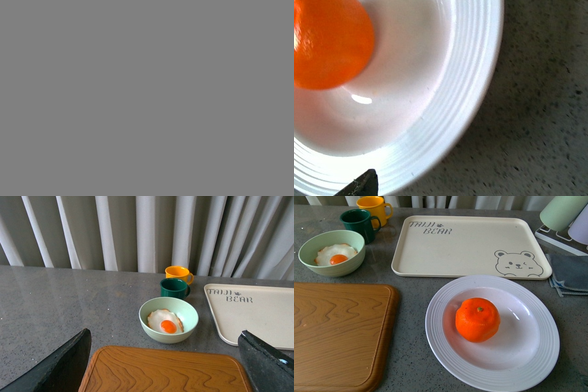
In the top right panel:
How far forward of the tool tip is the plate near <475, 56>, along the tool axis? 5.9 centimetres more.
Looking down the gripper's axis, how far ahead of the tips is the orange near <314, 31>? It's 7.8 centimetres.
L/R offset to the orange near <314, 31> from the tips? 9.5 centimetres to the left to line up with the orange near <314, 31>.
